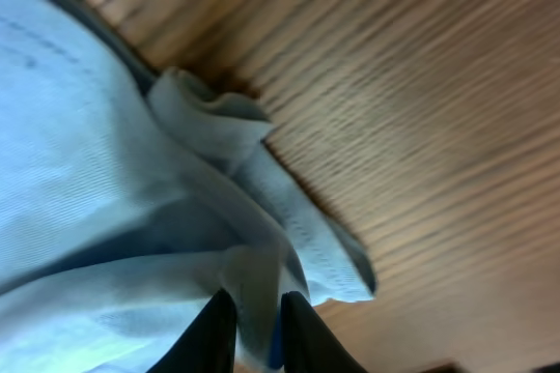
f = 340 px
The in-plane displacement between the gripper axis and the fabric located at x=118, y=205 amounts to 4.6 cm left and 1.9 cm up.
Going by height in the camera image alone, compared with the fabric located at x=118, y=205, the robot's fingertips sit lower.
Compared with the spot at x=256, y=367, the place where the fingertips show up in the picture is higher.
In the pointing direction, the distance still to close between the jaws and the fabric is 2.6 cm.
